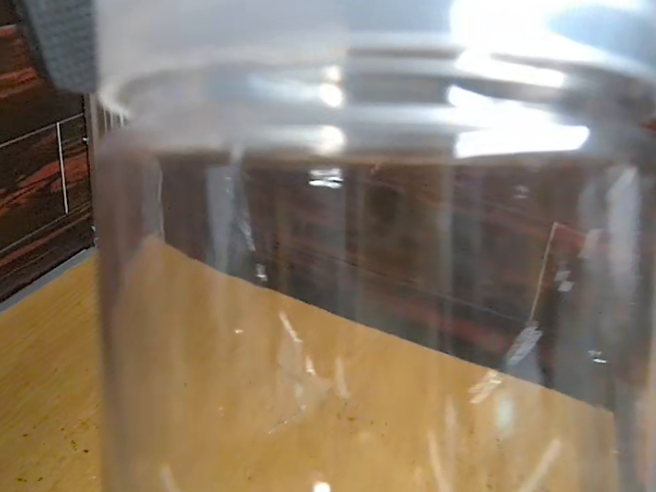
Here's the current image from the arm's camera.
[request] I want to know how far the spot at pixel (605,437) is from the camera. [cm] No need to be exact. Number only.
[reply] 6
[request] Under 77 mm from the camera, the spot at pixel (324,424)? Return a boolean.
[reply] True
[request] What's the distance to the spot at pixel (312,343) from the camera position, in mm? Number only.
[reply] 57
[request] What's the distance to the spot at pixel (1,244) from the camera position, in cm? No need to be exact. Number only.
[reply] 70
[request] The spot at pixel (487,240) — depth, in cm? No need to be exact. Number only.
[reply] 6
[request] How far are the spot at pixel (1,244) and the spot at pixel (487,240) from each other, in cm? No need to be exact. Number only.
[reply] 74
